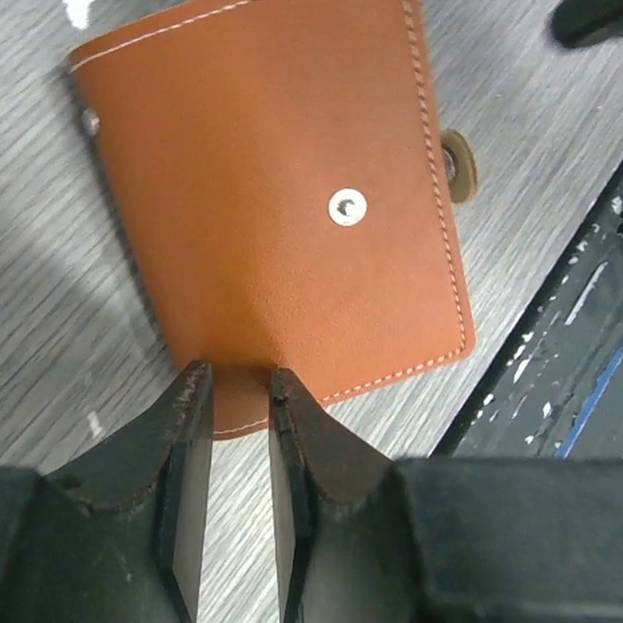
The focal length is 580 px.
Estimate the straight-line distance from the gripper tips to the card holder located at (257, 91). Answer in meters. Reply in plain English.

I'd put it at 0.069 m.

